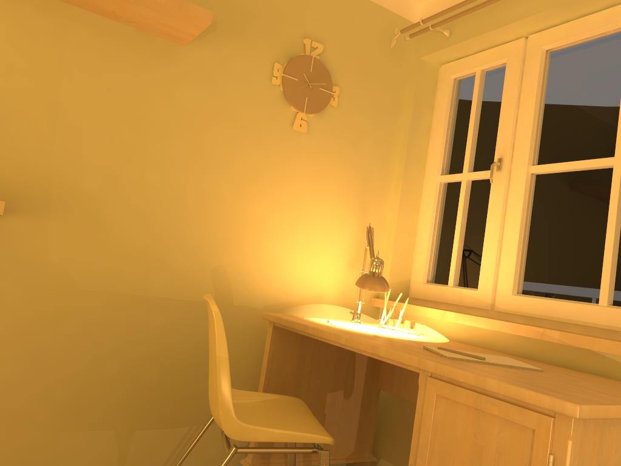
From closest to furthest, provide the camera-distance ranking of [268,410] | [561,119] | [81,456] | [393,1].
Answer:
1. [268,410]
2. [81,456]
3. [561,119]
4. [393,1]

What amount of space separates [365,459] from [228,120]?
1638 millimetres

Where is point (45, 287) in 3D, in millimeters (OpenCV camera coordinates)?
(-946, 193, 1917)

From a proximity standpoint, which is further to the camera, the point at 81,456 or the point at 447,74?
the point at 447,74

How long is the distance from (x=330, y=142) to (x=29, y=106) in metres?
1.28

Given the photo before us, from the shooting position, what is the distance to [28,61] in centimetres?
188

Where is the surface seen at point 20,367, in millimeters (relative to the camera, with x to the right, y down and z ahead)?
(-1012, 470, 1880)

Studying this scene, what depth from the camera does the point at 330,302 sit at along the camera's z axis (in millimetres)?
2575

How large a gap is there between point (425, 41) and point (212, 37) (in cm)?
115

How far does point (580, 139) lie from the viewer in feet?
6.96

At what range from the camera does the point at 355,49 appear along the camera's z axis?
264 cm

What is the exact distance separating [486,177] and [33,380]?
6.66 ft

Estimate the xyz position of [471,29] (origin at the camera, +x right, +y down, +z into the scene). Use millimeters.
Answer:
(753, -951, 2514)

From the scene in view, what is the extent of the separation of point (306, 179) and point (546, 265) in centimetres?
109

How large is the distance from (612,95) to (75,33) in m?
2.02

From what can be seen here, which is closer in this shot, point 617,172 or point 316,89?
point 617,172

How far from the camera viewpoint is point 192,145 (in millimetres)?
2203

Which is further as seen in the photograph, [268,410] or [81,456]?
[81,456]

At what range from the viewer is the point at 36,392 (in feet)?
6.25

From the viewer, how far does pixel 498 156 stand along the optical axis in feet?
7.92

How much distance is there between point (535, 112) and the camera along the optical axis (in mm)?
2293

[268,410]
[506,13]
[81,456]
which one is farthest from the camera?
[506,13]

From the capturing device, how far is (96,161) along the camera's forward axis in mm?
2004
